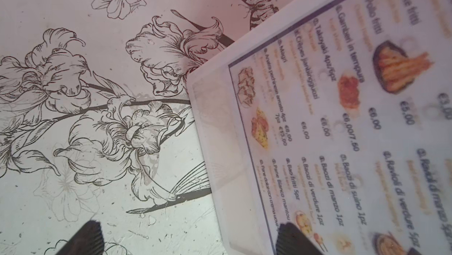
- the Dim Sum Inn menu lateral side vs the fingertips: Right
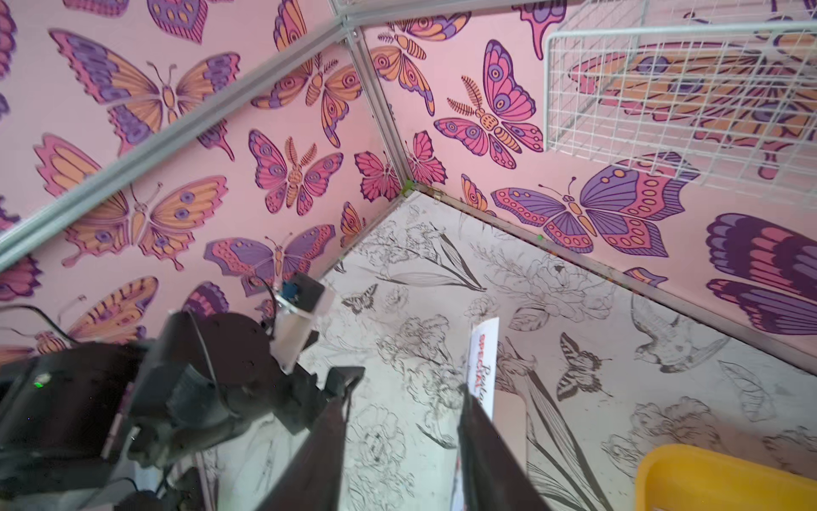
- the yellow tray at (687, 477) lateral side vs the fingertips: Right
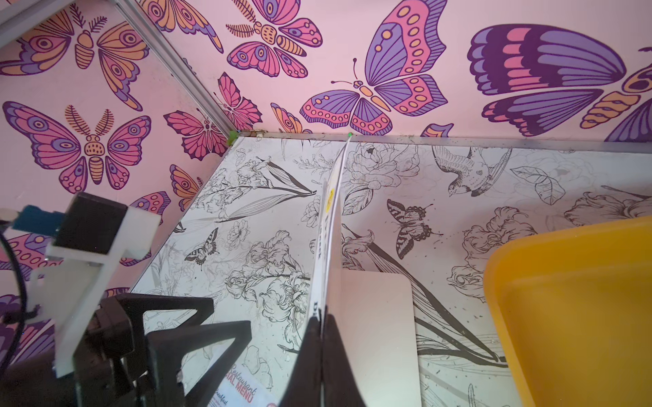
- the yellow tray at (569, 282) lateral side vs the fingertips: Right
